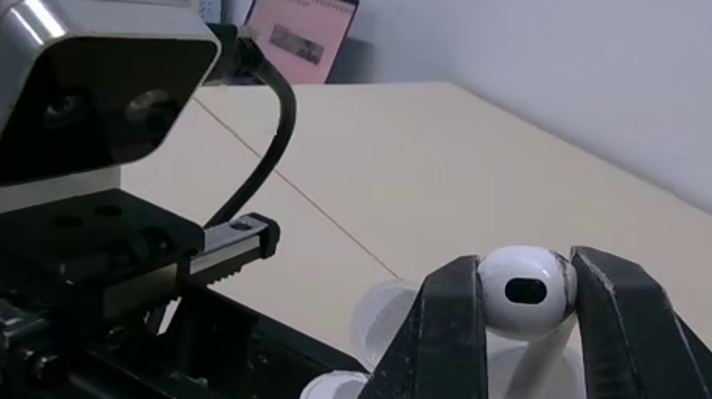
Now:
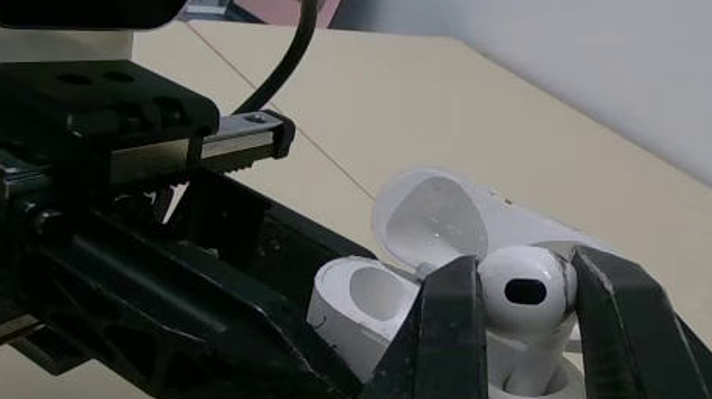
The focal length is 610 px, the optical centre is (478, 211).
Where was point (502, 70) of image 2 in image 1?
[499, 111]
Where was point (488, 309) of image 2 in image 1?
on the gripper
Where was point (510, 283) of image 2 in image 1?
on the gripper
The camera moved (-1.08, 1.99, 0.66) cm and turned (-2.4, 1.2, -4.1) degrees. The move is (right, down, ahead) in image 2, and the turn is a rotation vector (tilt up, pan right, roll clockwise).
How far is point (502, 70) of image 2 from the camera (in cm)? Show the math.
In image 1: (499, 111)
Lens distortion: small
Without the rotation = (499, 111) rotated by (2.4, -1.2, 4.1) degrees = (494, 86)
Disparity in y = 86 - 70 = 16 px
Pixels from centre = 86 - 211 = -125 px
Depth = (focal length * move down - pixels from centre * move ahead) / disparity = (610 * 1.99 - (-125) * 0.66) / 16 = (1213.9 - (-82.5)) / 16 = 1296.4 / 16 = 81.0 cm
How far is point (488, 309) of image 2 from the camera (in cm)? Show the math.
In image 1: it moves with the camera, so can't triangulate
Depth by eye ≈ 9.2 cm
